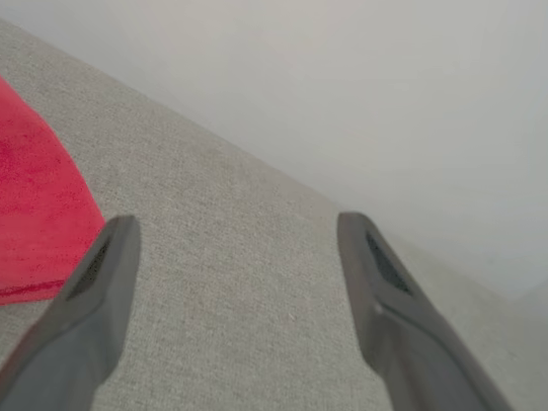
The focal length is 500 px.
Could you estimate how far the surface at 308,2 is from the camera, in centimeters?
The camera is 49.7 cm from the surface at 308,2.

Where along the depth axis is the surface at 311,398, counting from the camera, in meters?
I'd estimate 0.274 m.

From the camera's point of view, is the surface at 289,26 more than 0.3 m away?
Yes

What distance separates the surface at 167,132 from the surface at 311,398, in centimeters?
My estimate is 20.4 cm.

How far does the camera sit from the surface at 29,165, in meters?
0.219 m from the camera.

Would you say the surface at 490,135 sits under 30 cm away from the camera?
No

